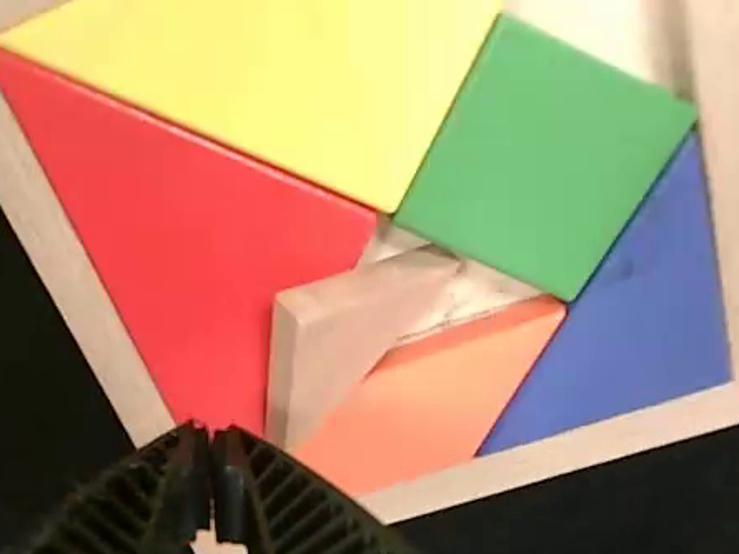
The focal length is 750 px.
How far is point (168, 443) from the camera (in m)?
0.123
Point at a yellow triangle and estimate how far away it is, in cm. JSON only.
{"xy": [287, 59], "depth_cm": 11.7}
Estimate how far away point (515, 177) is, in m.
0.124
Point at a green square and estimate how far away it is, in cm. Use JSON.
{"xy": [543, 150], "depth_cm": 12.2}
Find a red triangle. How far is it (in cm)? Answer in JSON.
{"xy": [178, 252], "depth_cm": 13.0}
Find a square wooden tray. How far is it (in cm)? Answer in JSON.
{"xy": [82, 313], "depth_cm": 13.7}
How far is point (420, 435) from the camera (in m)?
0.144
